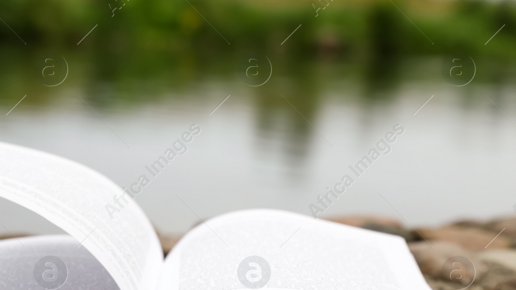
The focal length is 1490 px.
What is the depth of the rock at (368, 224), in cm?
88.4
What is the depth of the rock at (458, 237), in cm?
93.1
